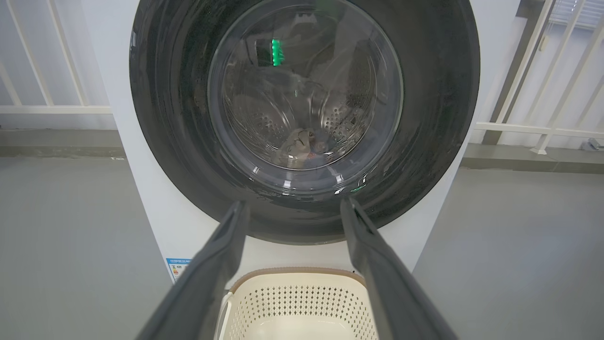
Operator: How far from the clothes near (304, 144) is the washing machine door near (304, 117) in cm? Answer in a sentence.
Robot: From the washing machine door near (304, 117) to the clothes near (304, 144) it is 4.5 cm.
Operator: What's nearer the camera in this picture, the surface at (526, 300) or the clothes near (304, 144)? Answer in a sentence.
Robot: Out of the surface at (526, 300) and the clothes near (304, 144), closest to the camera is the clothes near (304, 144).
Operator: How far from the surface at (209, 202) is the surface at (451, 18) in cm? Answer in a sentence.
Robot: The segment joining the surface at (451, 18) and the surface at (209, 202) has a length of 41.5 cm.
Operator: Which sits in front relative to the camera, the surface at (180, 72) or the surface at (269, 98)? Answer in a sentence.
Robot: The surface at (180, 72) and the surface at (269, 98) differ in depth, and the closer of them is the surface at (180, 72).
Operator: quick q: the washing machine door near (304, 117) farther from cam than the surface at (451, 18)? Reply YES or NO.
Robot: YES.
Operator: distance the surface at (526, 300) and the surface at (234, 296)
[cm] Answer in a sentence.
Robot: The real-world distance between the surface at (526, 300) and the surface at (234, 296) is approximately 70.8 cm.
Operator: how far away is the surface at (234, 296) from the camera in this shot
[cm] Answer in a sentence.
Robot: In camera coordinates, the surface at (234, 296) has a depth of 40.8 cm.
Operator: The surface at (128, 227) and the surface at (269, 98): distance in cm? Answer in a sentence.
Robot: The 3D distance between the surface at (128, 227) and the surface at (269, 98) comes to 64.4 cm.
